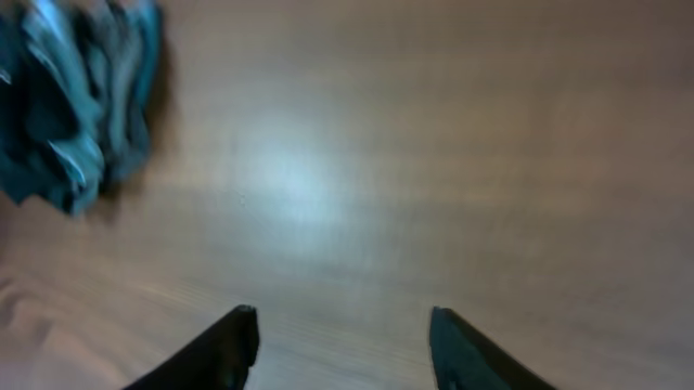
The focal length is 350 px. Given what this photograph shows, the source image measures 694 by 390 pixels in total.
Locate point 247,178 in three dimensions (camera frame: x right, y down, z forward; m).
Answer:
(-0.113, -0.019, 0.417)

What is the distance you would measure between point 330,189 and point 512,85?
0.192 m

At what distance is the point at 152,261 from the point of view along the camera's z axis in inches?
18.30

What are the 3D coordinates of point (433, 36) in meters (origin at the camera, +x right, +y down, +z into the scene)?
(0.088, -0.155, 0.343)

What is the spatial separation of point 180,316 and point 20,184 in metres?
0.307

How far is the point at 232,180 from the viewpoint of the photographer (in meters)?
0.427

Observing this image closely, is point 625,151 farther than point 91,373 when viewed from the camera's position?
No

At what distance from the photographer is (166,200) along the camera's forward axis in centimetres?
47.6

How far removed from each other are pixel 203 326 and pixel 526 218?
1.176 ft

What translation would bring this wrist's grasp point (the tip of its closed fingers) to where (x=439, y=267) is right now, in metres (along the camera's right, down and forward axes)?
(0.082, 0.027, 0.204)

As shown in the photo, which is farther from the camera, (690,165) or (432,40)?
(432,40)

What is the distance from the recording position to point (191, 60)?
510 millimetres

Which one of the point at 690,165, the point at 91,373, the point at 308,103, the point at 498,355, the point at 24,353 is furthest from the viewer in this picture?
the point at 24,353

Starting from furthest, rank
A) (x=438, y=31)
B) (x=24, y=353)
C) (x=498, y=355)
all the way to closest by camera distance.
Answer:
(x=24, y=353) > (x=438, y=31) > (x=498, y=355)

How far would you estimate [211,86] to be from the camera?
0.478 m

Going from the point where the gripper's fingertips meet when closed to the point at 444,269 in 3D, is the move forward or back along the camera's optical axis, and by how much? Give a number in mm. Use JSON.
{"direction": "forward", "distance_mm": 203}

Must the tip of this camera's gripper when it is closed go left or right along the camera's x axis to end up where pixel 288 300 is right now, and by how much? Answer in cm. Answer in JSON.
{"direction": "left", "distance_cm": 5.6}

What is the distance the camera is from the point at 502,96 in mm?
302

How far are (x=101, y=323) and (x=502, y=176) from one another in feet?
1.801

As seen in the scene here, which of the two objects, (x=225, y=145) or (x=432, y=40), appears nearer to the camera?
(x=432, y=40)

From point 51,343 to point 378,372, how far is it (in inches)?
21.09

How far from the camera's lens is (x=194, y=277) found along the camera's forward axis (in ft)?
1.394

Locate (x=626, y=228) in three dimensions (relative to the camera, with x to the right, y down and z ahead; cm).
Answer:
(20.0, 2.4, 24.7)

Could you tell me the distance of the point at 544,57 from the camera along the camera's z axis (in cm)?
29.2

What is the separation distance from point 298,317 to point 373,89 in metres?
0.244

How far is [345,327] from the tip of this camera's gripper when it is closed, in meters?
0.249

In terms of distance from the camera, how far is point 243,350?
3.41 inches
